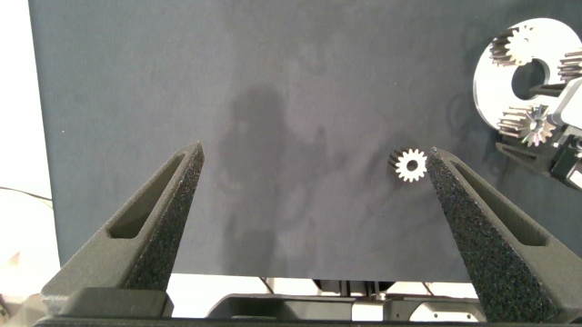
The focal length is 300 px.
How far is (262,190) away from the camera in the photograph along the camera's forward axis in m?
0.38

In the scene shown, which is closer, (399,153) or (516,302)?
(516,302)

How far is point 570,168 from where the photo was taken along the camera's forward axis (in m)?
0.29

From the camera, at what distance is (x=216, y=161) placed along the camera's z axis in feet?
1.22

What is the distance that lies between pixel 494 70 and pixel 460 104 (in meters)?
0.06

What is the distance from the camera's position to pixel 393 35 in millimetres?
353

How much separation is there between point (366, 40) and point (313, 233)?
0.26 metres

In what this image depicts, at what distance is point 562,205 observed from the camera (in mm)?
419

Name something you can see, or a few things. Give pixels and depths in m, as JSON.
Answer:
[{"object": "smaller gear", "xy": [410, 164], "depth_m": 0.370}]

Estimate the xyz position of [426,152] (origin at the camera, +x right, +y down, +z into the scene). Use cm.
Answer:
(18.0, -1.5, 38.9)

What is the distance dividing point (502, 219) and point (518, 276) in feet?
0.07

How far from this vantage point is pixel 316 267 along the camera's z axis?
41.5cm

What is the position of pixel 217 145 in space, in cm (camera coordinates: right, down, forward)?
(-9.1, -2.2, 36.7)

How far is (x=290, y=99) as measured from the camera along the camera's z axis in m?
0.36

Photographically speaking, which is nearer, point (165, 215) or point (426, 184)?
point (165, 215)

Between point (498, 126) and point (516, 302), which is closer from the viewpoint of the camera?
point (516, 302)

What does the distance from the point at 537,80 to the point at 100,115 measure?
21.64 inches

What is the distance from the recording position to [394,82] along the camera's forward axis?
1.198ft
